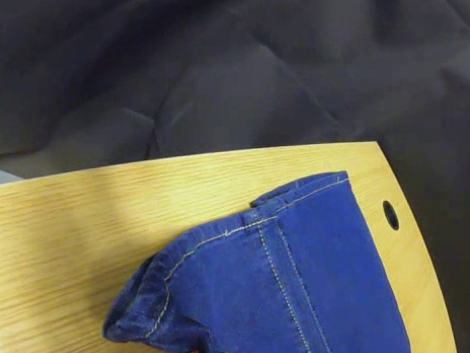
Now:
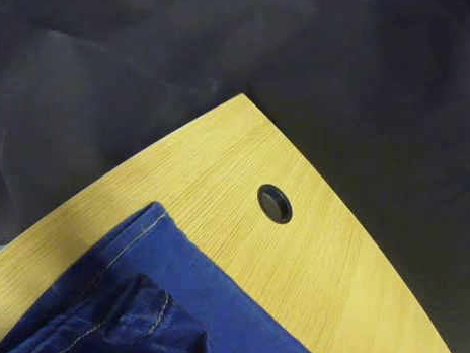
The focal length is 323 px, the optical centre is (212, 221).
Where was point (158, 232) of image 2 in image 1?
[333, 192]
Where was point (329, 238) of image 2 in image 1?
[412, 257]
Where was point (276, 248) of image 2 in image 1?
[387, 244]
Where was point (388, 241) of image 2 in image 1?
[446, 280]
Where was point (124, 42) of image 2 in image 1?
[310, 75]
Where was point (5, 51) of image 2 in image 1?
[218, 44]
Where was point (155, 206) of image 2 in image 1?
[339, 173]
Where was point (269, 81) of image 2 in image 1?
[397, 138]
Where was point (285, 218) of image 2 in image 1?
[394, 227]
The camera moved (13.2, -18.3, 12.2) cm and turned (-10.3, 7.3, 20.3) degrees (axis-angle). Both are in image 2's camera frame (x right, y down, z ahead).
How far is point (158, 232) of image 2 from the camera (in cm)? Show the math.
In image 1: (333, 192)
Lens distortion: too large to triangulate
Depth by eye ≈ 30.4 cm
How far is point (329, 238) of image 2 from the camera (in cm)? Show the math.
In image 1: (412, 257)
Lens distortion: too large to triangulate
Depth by eye ≈ 48.1 cm
